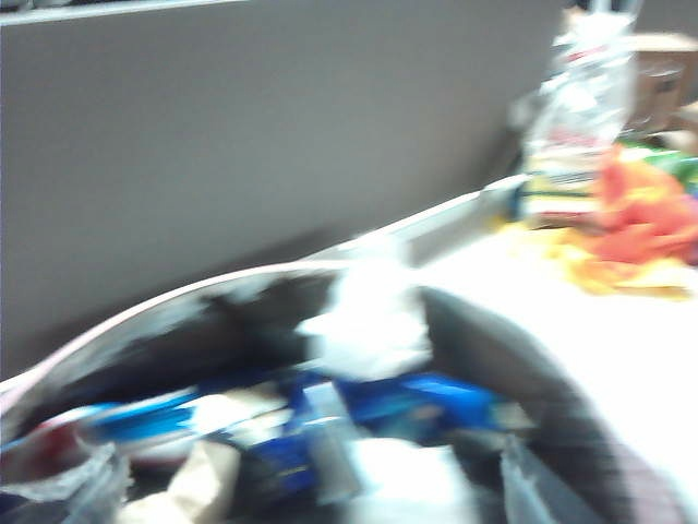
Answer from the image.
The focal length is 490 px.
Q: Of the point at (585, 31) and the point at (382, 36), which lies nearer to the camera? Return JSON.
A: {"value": "point at (382, 36)"}
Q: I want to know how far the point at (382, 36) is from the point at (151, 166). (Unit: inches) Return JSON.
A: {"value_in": 11.4}
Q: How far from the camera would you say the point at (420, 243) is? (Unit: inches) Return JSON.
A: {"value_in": 29.6}
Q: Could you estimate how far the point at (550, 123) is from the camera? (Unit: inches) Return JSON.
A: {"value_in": 29.2}
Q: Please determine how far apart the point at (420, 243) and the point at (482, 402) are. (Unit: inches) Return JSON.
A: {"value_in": 21.4}
